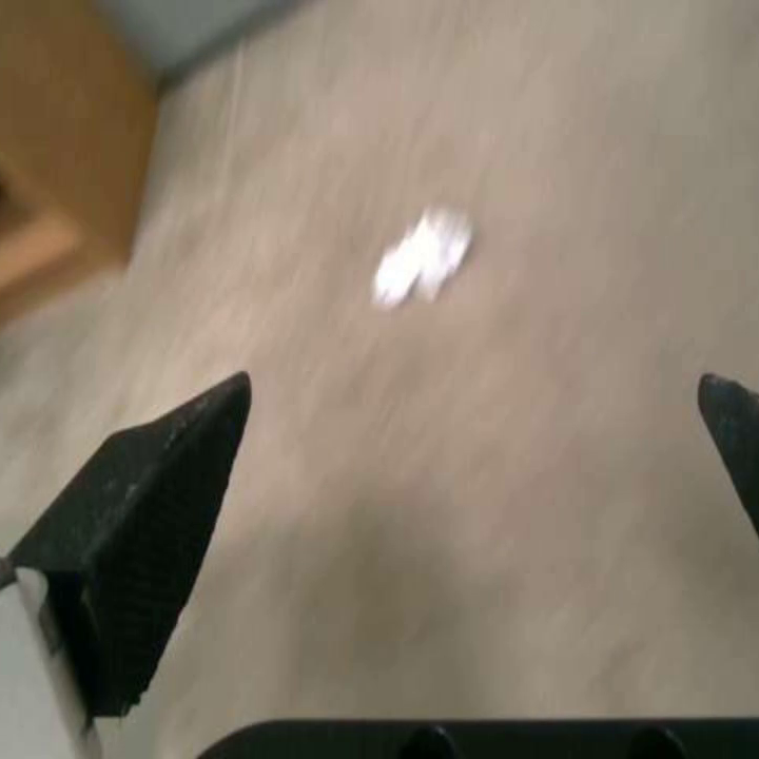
[request] What gripper opening do I need for the white tissue wad? [millimetres]
[reply] 73 millimeters, roughly.
[request] what is distance of the white tissue wad to the camera
[millimetres]
[reply] I'd say 620 millimeters.
